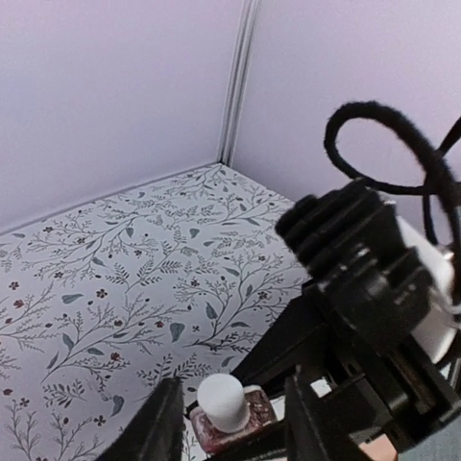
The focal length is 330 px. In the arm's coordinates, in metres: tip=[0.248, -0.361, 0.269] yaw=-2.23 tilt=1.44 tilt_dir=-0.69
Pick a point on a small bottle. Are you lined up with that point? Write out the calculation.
Small bottle: at (230, 412)
Spot straight below the gripper: (217, 428)
Offset right in the image ≈ 0.004 m
Offset up in the image ≈ 0.004 m
Image right, in the arm's axes = (cos(yaw), sin(yaw)) = (cos(-2.23), sin(-2.23)) = (-0.612, -0.790)
Image up, in the arm's axes = (-sin(yaw), cos(yaw)) = (0.790, -0.612)
Move = offset right × image right + offset up × image up = 0.004 × (-0.612, -0.790) + 0.004 × (0.790, -0.612) = (0.001, -0.006) m
Target = tip + move = (0.248, -0.361) + (0.001, -0.006) = (0.249, -0.367) m
Length of the move = √(0.001² + (-0.006)²) = 0.006 m
Lined up (within 0.02 m)? 0.006 < 0.02, so yes
